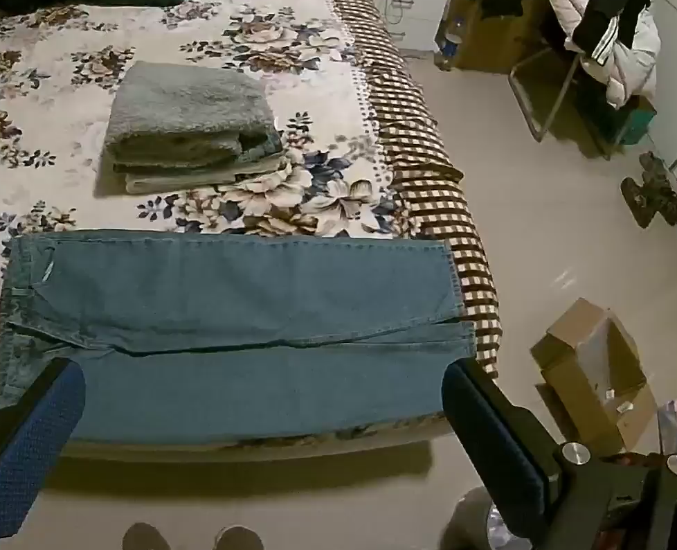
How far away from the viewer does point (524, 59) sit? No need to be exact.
About 194 cm
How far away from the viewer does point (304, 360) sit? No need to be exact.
About 69 cm
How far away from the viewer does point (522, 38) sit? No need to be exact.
About 180 cm
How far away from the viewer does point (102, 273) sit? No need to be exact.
About 67 cm
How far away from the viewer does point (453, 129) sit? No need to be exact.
About 178 cm
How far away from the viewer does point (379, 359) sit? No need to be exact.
About 71 cm
